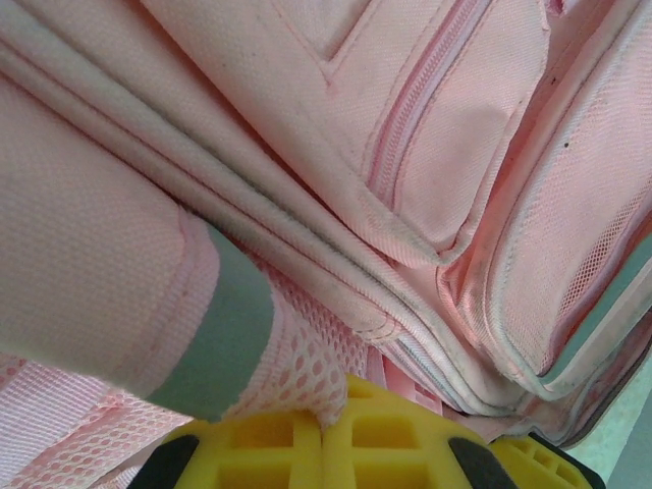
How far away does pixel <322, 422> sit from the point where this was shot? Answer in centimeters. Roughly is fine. 7 cm
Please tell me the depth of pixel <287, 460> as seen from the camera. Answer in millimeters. 59 mm
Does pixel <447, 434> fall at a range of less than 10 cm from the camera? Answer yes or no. Yes
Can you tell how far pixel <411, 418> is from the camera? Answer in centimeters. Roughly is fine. 7 cm
